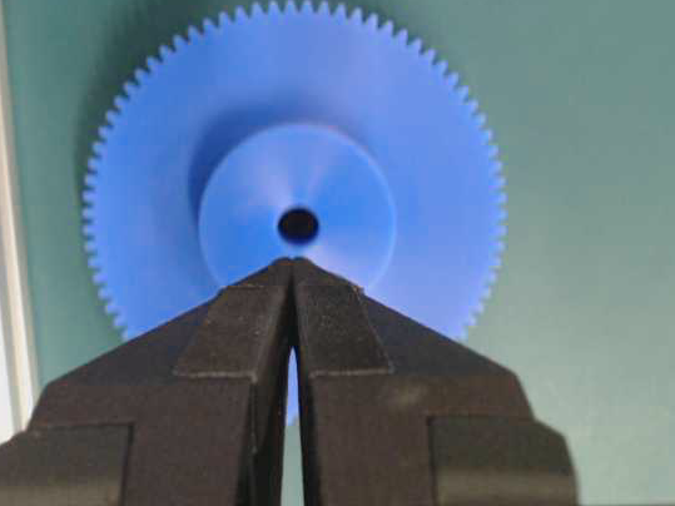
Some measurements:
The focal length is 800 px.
(1) Could you estimate how far the spot at (576, 162) is from the camera?
Solution: 25.8cm
(2) What depth would a depth sensor at the camera report for the spot at (120, 152)?
Solution: 23.3cm
(3) I'd like to know how much farther the spot at (602, 276) is than the spot at (313, 279) from where the camera is.
Solution: 12.2cm
